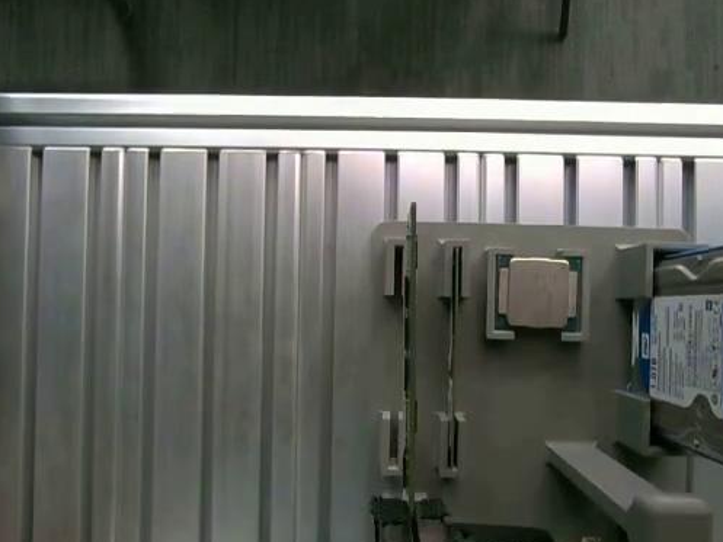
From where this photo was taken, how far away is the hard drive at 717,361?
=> Around 0.264 m.
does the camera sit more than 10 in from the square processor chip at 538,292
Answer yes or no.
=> yes
